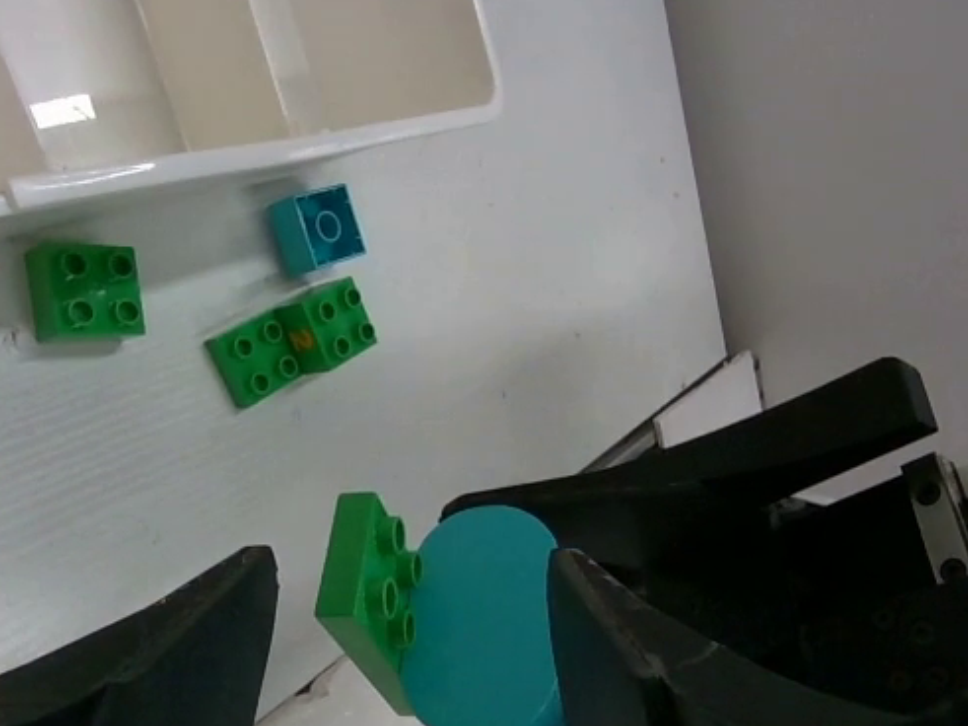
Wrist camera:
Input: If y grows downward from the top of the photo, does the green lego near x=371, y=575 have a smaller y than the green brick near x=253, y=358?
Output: no
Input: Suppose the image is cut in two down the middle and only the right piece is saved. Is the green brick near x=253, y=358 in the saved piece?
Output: no
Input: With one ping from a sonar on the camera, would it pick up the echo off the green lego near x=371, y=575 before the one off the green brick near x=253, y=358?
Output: yes
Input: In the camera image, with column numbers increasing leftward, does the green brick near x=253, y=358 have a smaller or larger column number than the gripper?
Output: larger
